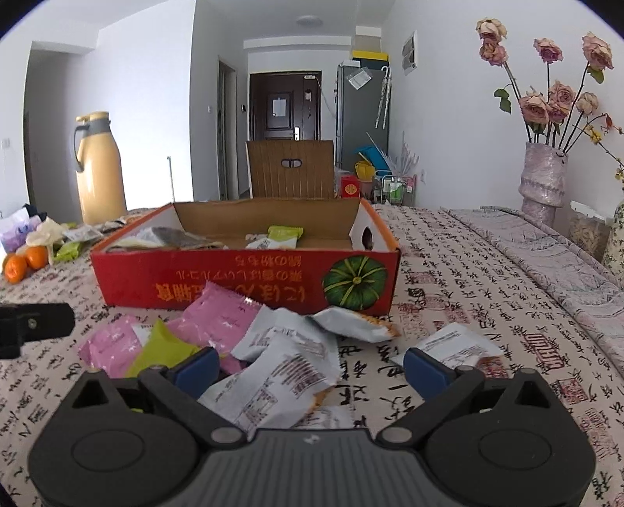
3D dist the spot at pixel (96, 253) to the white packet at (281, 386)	25.5 cm
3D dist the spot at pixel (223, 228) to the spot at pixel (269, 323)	30.5 cm
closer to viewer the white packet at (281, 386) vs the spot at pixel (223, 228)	The white packet at (281, 386)
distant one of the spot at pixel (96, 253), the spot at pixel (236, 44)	The spot at pixel (236, 44)
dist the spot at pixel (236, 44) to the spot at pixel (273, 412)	473.4 cm
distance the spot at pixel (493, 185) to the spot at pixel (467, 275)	86.8 cm
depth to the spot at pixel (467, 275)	36.4 cm
